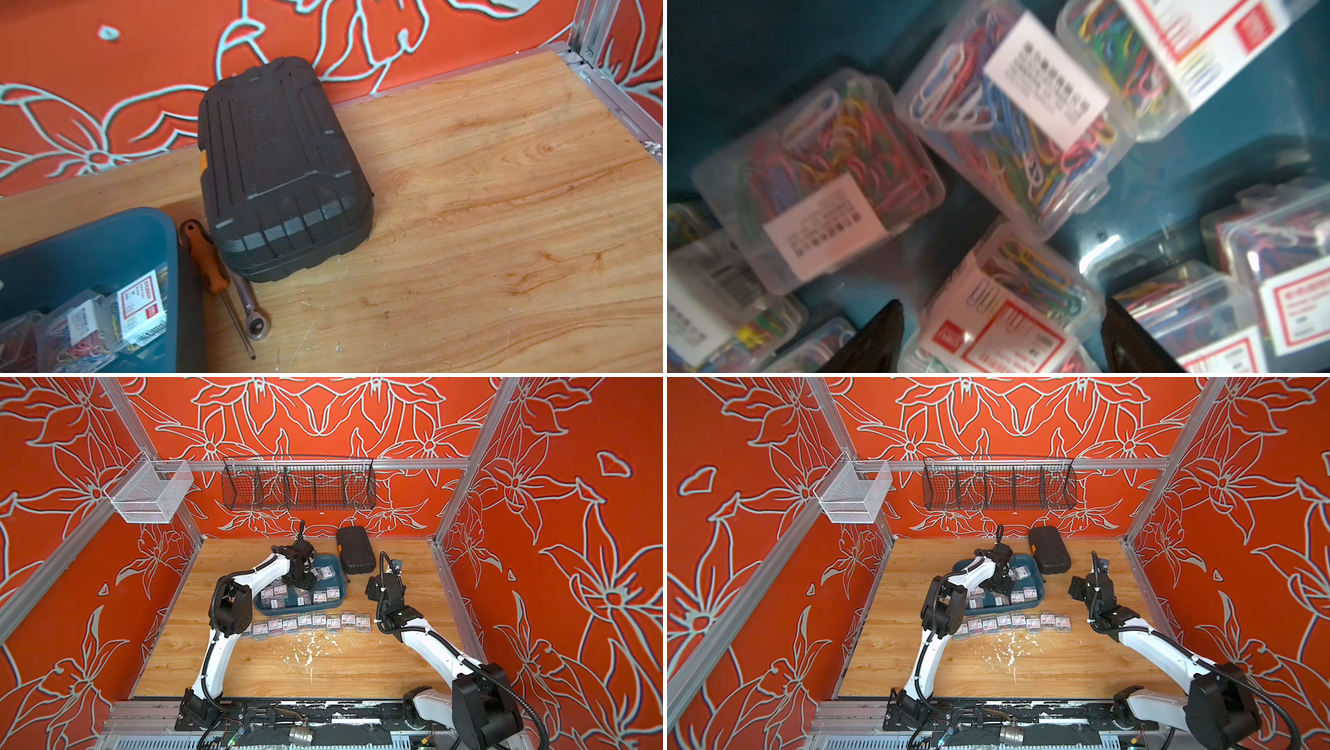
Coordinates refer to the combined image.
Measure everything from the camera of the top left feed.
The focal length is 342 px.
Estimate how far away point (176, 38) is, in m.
0.394
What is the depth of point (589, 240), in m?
0.296
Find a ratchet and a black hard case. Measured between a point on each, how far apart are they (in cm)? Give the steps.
Ratchet: at (252, 311), depth: about 30.3 cm
Black hard case: at (279, 172), depth: about 30.4 cm
Gap in the image plane: about 11.7 cm
Depth gap = 30.4 - 30.3 = 0.1 cm
Straight-line distance = sqrt(gap in the image plane^2 + depth gap^2) = sqrt(11.7^2 + 0.1^2) = 11.7 cm
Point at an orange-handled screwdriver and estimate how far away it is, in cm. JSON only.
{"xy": [208, 262], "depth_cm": 32.7}
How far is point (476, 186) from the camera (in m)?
0.348
